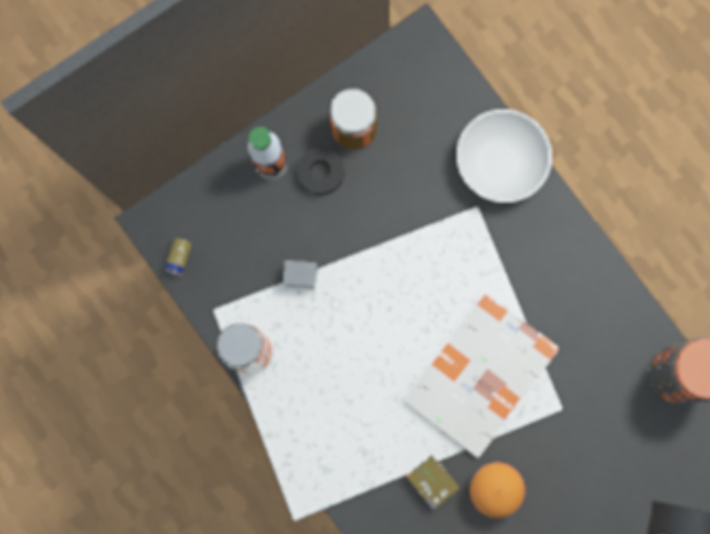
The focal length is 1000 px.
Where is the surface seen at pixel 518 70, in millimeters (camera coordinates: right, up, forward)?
(387, 463, 2361)

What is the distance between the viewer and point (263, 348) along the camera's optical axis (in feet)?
4.58

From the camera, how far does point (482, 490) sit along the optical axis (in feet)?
4.61

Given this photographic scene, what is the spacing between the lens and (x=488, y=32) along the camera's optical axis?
237.9cm

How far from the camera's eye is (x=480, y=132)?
5.048ft

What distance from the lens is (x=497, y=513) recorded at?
1.41 metres

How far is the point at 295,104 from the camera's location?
1.58 meters

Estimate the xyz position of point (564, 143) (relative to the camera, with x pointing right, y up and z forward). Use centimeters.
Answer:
(49.3, 29.1, 232.8)

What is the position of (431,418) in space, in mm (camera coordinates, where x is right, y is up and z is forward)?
(114, -224, 1474)

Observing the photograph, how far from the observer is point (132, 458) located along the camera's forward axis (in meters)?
2.24

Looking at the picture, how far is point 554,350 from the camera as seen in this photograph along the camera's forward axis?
58.44 inches

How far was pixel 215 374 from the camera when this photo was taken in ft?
7.43
